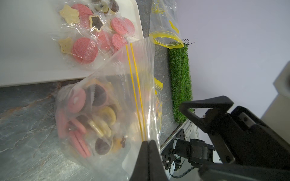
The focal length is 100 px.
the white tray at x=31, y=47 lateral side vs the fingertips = Left.
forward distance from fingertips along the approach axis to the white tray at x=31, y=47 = 111 millimeters.
